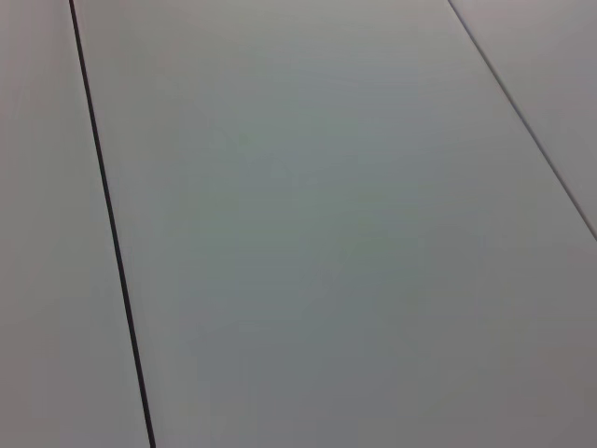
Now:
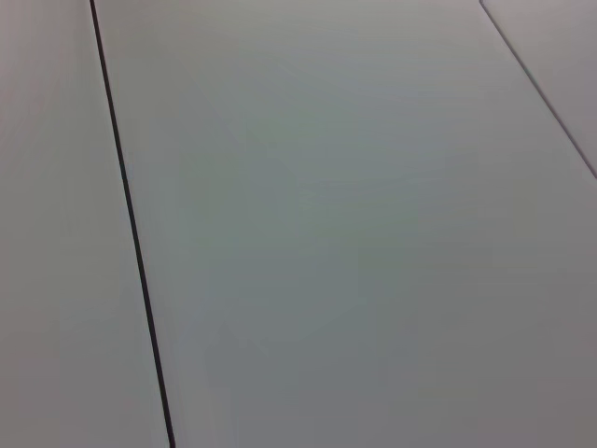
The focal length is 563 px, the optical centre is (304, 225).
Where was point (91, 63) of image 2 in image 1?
[70, 59]
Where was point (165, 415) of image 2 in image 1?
[142, 398]
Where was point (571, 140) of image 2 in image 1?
[530, 138]
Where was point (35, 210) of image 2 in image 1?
[16, 202]
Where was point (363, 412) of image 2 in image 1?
[330, 393]
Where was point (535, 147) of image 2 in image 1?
[497, 144]
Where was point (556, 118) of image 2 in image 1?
[517, 117]
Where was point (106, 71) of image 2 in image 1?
[85, 66]
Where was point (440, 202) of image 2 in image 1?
[406, 196]
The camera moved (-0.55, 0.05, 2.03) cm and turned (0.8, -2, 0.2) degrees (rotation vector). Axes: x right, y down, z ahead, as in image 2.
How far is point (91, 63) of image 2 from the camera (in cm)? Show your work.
Same point in image 1: (70, 59)
Lens distortion: small
With the camera's turn undone = (70, 59) rotated by (-0.8, 2, -0.2) degrees = (93, 70)
Disparity in y = 70 - 63 = 7 px, too small to triangulate
Depth by eye ≈ 46.4 cm
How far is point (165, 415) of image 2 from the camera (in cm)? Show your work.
Same point in image 1: (142, 398)
Lens distortion: small
With the camera's turn undone = (142, 398) rotated by (-0.8, 2, -0.2) degrees = (163, 406)
Disparity in y = 406 - 415 = -9 px, too small to triangulate
Depth by eye ≈ 33.9 cm
